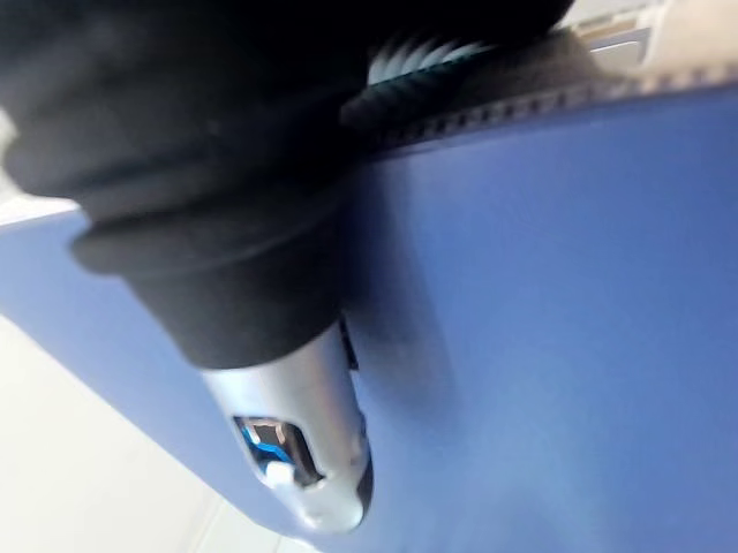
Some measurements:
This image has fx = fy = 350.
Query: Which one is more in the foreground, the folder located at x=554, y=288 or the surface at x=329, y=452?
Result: folder located at x=554, y=288
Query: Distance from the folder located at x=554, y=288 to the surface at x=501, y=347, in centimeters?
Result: 1.8
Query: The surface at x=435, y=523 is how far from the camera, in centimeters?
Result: 14.0
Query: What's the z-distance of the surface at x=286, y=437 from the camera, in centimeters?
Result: 7.7
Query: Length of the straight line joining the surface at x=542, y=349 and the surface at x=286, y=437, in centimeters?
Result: 5.7
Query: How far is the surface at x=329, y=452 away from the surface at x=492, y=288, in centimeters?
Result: 5.5
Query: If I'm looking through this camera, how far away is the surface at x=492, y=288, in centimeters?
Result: 6.4
